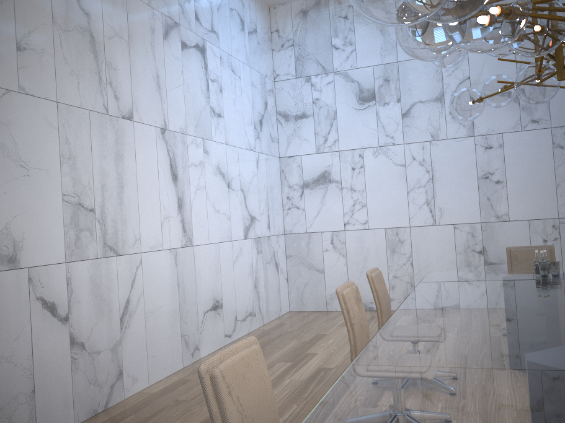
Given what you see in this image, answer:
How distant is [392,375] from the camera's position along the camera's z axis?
83.8 inches

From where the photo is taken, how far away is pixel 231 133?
7247 mm

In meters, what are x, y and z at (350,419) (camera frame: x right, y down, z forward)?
(0.21, 0.64, 1.70)

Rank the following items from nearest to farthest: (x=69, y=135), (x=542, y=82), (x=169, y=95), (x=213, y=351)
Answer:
(x=542, y=82)
(x=69, y=135)
(x=169, y=95)
(x=213, y=351)

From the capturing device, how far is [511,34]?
5.73 feet

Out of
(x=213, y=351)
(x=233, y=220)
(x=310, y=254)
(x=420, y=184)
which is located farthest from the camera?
(x=310, y=254)

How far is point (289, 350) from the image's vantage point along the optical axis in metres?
6.20

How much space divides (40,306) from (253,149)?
14.8 ft

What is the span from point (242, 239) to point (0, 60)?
4.12m

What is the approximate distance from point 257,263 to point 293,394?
3293mm

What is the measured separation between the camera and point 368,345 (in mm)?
2640

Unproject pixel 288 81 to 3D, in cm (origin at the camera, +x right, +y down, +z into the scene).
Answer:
(9, -211, 889)

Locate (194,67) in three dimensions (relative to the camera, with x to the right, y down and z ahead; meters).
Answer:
(-1.03, -1.68, 6.41)

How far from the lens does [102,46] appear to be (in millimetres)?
4815

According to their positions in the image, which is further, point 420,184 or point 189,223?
point 420,184

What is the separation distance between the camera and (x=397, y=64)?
8.30m

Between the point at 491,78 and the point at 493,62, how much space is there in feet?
11.6

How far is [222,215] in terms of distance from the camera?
6.84 meters

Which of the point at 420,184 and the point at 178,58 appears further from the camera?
the point at 420,184

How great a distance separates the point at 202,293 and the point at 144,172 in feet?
5.45

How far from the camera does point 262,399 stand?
2.11 meters

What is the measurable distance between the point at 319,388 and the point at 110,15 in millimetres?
3811

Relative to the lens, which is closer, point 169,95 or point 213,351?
point 169,95
